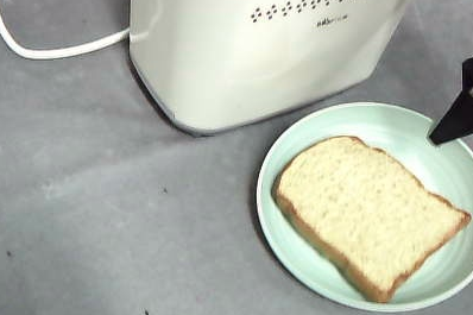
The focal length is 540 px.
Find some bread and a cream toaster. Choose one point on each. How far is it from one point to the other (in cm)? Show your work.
Bread: at (345, 193), depth ≈ 48.6 cm
Cream toaster: at (246, 35), depth ≈ 41.4 cm
Difference across the image ≈ 15.1 cm
Depth difference = 48.6 - 41.4 = 7.2 cm
Distance = sqrt(difference across the image^2 + depth difference^2) = sqrt(15.1^2 + 7.2^2) = 16.7 cm
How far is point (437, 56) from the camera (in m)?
0.622
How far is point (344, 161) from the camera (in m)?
0.499
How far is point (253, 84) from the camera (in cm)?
47.2
